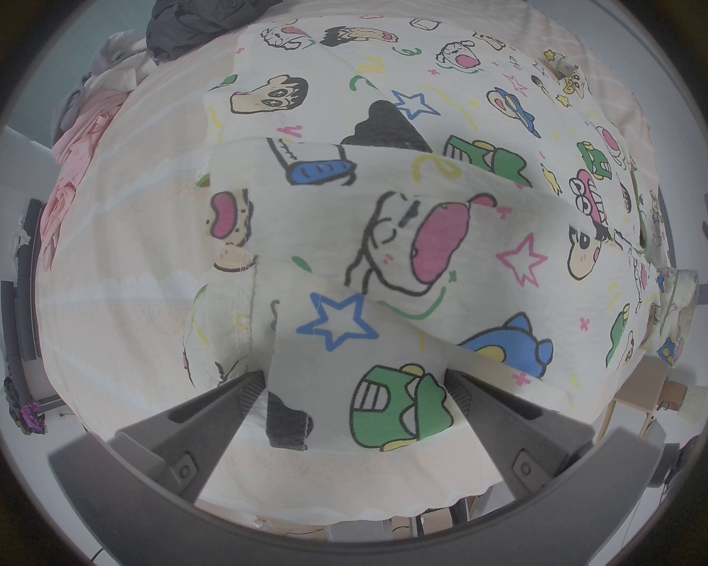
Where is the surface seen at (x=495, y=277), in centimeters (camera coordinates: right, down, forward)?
(5.3, -0.2, 6.1)

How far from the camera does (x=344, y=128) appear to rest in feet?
0.228

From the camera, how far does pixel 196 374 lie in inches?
2.93

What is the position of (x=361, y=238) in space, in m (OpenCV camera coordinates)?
(0.002, -0.014, 0.060)

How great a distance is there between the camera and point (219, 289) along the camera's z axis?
0.205 feet

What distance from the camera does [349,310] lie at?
0.061 m

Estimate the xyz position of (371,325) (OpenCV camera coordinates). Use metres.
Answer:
(0.006, 0.014, 0.062)

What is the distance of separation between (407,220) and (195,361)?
0.114 m

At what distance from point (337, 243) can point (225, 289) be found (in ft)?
0.146

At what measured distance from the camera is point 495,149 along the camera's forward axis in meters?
0.076

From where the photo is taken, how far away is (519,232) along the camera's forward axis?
60mm

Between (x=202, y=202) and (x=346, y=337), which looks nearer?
(x=346, y=337)

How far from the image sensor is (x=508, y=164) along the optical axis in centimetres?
7.4

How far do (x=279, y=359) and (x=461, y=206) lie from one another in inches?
3.27

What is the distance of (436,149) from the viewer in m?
0.075

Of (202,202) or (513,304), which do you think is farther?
(202,202)

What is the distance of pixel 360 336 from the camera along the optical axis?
0.061 metres

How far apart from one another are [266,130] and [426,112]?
0.271 ft

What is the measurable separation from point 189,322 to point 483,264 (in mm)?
132

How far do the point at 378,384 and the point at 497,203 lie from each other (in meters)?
0.080

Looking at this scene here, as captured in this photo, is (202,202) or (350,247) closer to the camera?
(350,247)
